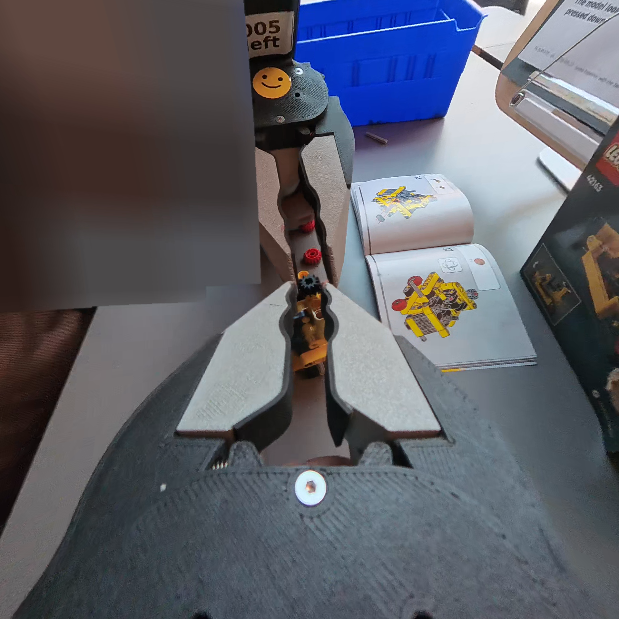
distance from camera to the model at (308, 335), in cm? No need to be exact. I'd estimate 16 cm.
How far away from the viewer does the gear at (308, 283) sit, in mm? Around 154 mm.
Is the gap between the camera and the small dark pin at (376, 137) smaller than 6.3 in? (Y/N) N.
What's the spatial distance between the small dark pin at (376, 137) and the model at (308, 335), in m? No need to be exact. It comes to 0.34 m.
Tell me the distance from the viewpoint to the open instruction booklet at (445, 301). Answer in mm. 205 mm.
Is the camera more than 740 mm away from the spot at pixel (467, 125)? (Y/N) N.
